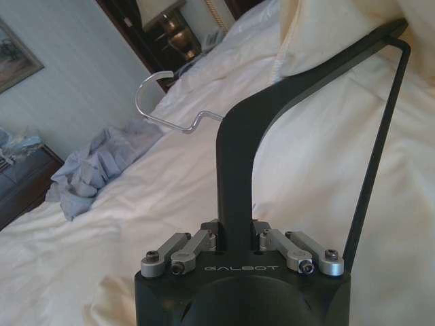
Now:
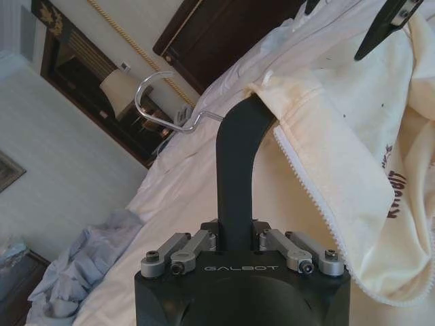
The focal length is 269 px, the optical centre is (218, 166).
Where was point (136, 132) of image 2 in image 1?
[160, 49]
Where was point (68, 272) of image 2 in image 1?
[91, 160]
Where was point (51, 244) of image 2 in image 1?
[63, 143]
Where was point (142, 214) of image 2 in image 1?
[162, 125]
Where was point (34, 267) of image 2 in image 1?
[47, 161]
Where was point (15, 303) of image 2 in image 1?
[29, 188]
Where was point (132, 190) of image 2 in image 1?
[146, 109]
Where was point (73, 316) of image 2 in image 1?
[93, 198]
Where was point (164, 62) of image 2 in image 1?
out of view
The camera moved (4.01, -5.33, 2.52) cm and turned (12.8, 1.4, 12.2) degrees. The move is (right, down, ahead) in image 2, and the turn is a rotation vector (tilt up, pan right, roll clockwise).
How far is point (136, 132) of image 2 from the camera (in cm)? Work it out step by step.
Match in image 1: (160, 49)
Lens distortion: small
Without the rotation = (160, 49) rotated by (-12.8, -1.4, -12.2) degrees = (141, 129)
Disparity in x = 141 − 136 = 5 px, too small to triangulate
Estimated depth ≈ 351.6 cm
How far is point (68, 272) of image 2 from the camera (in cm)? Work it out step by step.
Match in image 1: (91, 160)
Lens distortion: small
Without the rotation = (91, 160) rotated by (-12.8, -1.4, -12.2) degrees = (87, 250)
Disparity in y = 250 − 272 = -22 px
Pixels from centre = 250 − 166 = 84 px
Depth = (focal length × move down − pixels from centre × move ahead) / disparity = (269 × (-5.33) − 84 × 2.52) / (-22) = (-1433.77 − 211.68) / (-22) = -1645.45 / (-22) = 74.8 cm
